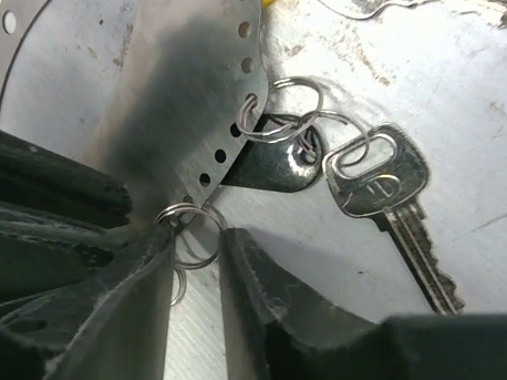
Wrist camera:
**Question:** Which side edge, right or left, could the bare silver key at (376, 195) reach only after the longer sideways trip?
**Answer:** left

**Question:** If an object sitting exactly at the photo's centre swapped places with the bare silver key at (376, 195), which way would the bare silver key at (376, 195) move, left or right?
**Answer:** left

